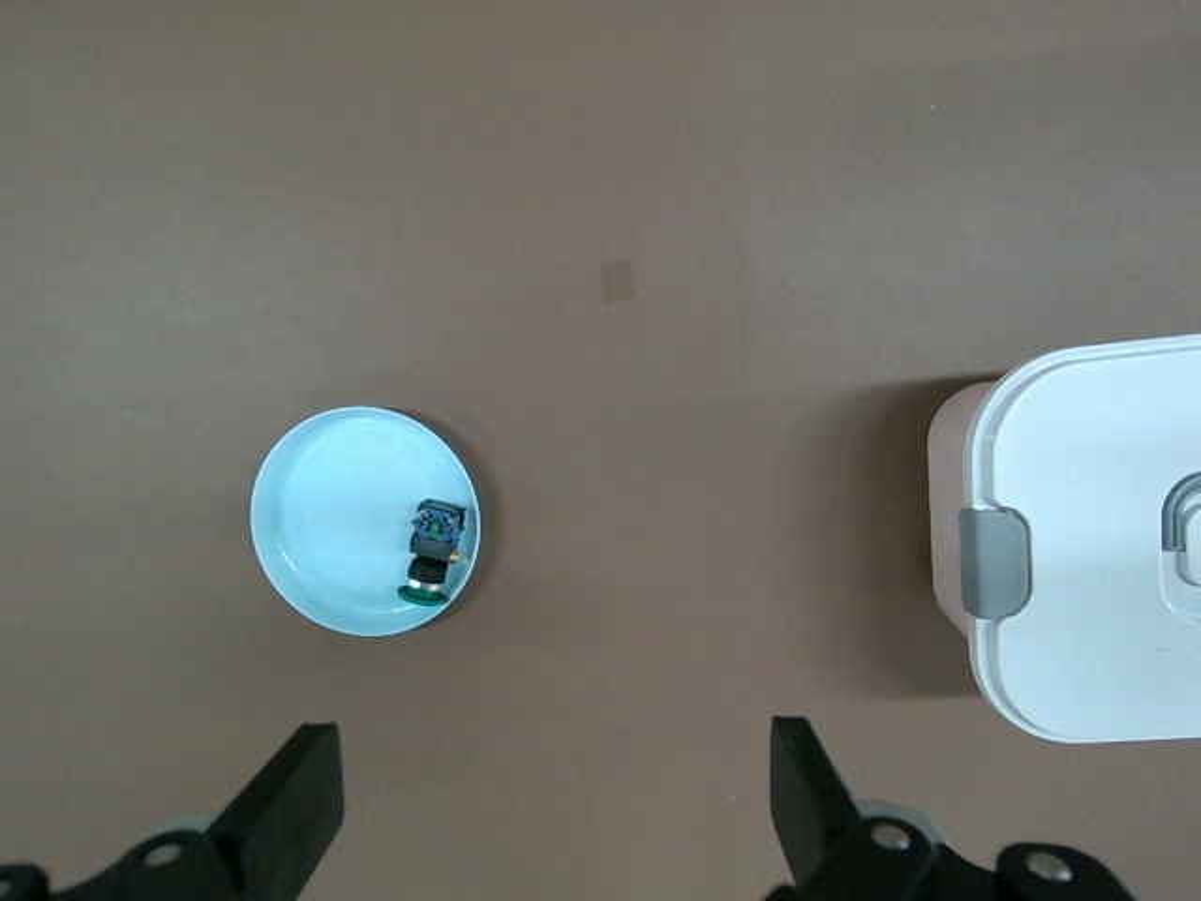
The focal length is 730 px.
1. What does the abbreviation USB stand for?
Universal Serial Bus
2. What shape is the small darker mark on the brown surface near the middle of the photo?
Roughly square
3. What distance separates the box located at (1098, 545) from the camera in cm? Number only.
41.3
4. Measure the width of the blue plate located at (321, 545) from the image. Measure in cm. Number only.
18.5
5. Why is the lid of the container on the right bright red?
It isn't red; the lid is white.
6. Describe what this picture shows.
Seen from above between two black gripper fingers, a light blue plate holding a small black and green push-button part sits on a brown surface, with a white-lidded container at the right edge.
